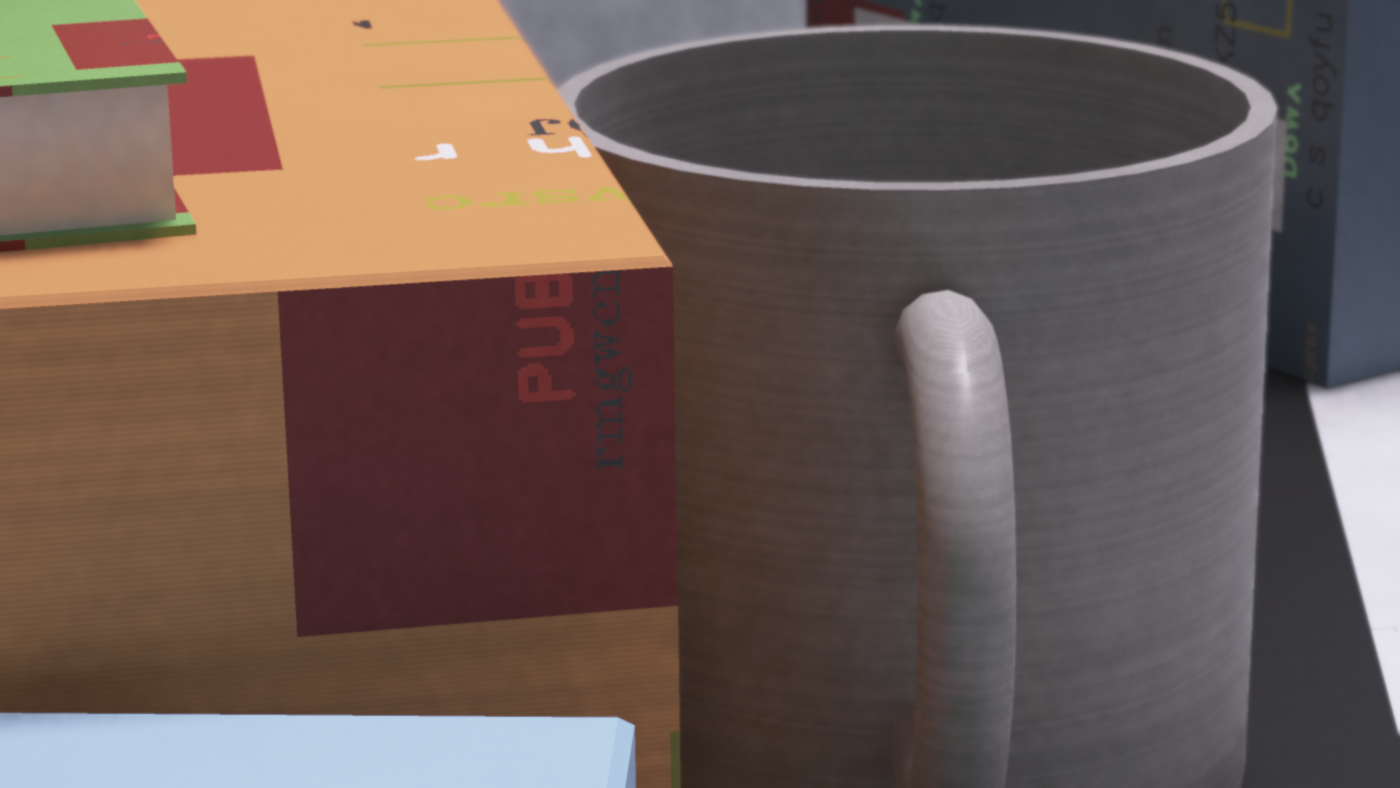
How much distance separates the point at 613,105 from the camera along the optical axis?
385 mm

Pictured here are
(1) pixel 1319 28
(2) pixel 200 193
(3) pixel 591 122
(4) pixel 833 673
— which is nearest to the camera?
(2) pixel 200 193

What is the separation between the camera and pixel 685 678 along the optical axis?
355 mm

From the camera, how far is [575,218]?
0.926 ft

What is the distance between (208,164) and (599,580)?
0.200 ft

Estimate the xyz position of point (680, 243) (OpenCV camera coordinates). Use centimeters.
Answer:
(-0.2, -1.6, 33.9)

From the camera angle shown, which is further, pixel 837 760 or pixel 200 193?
pixel 837 760

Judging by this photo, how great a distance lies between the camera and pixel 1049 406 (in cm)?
33.7

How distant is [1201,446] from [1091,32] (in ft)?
0.731

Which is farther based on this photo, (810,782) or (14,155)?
(810,782)

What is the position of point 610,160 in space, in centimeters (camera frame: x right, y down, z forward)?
(-1.0, -2.6, 34.5)

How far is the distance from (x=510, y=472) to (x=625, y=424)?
0.43 inches

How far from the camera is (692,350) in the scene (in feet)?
1.121

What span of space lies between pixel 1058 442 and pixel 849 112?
84 mm

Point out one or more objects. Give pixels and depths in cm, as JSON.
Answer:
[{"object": "mug", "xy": [933, 290], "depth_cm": 33.0}]

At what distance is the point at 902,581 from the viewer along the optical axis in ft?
1.119

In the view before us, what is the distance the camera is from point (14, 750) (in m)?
0.258

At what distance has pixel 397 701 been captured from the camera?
10.94 inches
